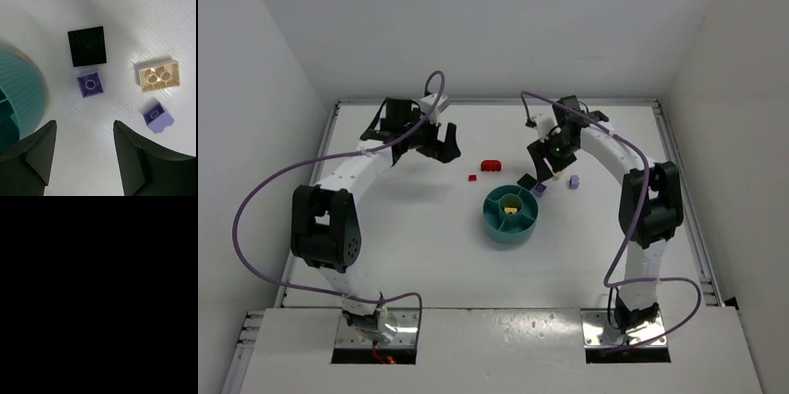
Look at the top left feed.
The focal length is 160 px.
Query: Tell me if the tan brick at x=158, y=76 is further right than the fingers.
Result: yes
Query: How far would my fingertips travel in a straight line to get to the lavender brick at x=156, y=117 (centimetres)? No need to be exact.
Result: About 12 cm straight-line.
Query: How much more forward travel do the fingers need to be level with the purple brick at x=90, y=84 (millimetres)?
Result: That'd be 78 mm.
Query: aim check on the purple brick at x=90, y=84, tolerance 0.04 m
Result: yes
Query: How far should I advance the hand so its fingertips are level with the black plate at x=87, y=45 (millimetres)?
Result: Close to 116 mm.
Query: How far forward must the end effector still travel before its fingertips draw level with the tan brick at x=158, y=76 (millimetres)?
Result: Approximately 73 mm.
